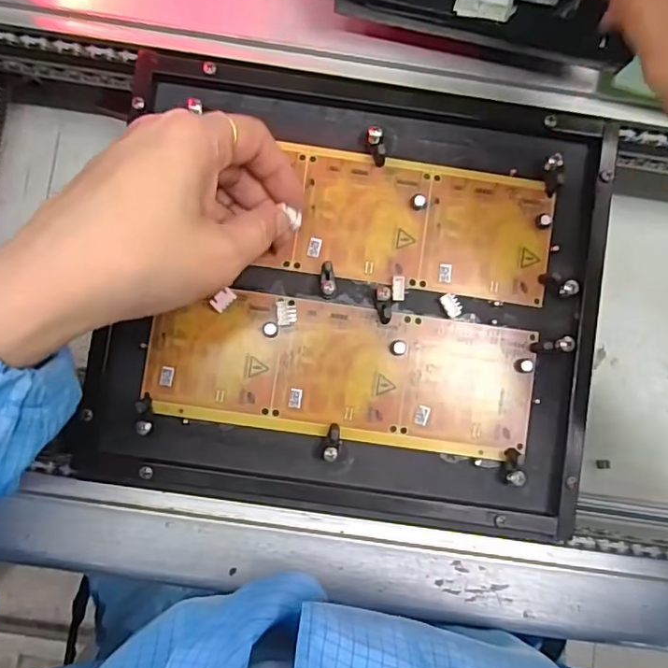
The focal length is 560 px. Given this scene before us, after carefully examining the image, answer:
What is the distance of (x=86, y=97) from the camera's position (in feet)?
1.325

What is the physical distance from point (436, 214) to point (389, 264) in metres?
0.040

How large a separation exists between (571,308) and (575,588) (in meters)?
0.152

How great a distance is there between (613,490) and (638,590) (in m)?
0.126

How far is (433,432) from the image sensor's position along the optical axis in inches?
12.21

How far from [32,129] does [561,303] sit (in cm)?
39.0

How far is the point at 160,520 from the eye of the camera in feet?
0.971

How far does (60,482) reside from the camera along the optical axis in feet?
0.997

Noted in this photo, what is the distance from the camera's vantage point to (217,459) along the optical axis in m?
0.302

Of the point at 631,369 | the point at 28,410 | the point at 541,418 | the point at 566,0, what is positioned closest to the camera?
the point at 28,410

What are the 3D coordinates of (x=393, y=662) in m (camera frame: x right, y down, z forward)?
(0.021, 0.115, 0.195)

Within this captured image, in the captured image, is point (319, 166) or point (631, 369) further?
point (631, 369)

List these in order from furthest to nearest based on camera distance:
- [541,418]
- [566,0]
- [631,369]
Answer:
[631,369] > [541,418] > [566,0]

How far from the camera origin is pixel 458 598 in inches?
11.67

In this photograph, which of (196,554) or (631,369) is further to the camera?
(631,369)

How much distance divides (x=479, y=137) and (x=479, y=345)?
118 millimetres

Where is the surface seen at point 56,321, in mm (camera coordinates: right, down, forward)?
(-95, -4, 189)

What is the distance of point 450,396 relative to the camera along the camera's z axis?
312 mm

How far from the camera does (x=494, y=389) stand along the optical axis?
0.313m

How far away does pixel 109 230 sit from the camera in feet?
0.637

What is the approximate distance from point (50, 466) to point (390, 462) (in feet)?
0.619

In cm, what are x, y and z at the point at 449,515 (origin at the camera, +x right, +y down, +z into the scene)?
(6.3, 9.9, 30.3)
